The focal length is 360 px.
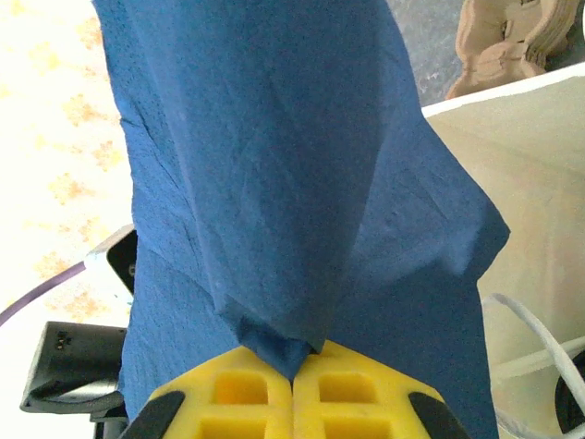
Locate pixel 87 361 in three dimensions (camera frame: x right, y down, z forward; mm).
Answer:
(-141, 98, 249)

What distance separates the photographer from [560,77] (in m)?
0.12

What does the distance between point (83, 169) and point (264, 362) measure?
0.70m

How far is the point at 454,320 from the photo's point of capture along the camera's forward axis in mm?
128

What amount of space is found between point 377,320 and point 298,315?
4.7cm

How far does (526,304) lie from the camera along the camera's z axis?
0.787 ft

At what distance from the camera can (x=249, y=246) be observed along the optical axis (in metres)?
0.07

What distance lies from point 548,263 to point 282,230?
0.835 ft

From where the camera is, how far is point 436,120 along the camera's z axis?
182 mm

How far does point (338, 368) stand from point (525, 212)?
0.23 m

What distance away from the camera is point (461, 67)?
1.569 ft

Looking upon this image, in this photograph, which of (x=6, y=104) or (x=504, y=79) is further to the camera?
(x=6, y=104)

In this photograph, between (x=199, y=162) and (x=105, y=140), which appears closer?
(x=199, y=162)

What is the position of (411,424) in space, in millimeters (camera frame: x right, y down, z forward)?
(18, 31, 55)

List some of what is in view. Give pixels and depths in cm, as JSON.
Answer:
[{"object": "blue napkin", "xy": [274, 181], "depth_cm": 7.4}]

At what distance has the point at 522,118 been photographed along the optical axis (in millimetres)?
168

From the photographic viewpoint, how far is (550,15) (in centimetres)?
31.5

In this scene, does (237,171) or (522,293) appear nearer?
(237,171)
